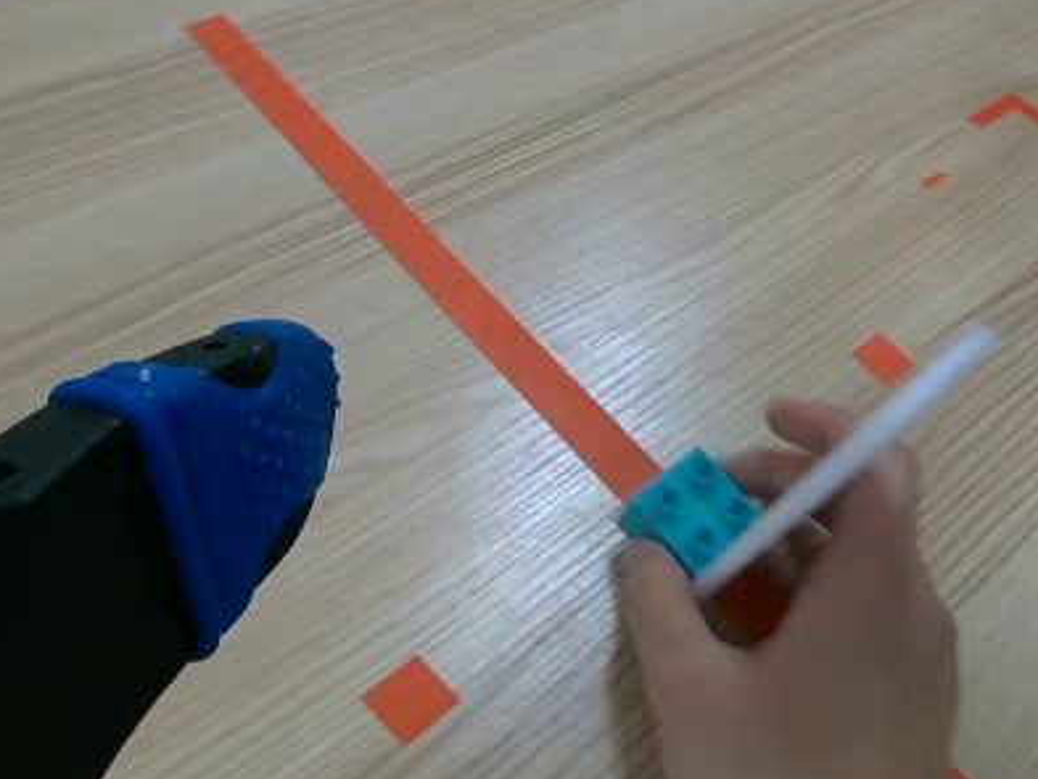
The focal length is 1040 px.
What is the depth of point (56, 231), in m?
0.389
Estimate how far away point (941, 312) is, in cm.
43.2
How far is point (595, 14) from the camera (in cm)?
53.1
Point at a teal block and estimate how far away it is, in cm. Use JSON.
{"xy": [685, 508], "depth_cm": 32.1}
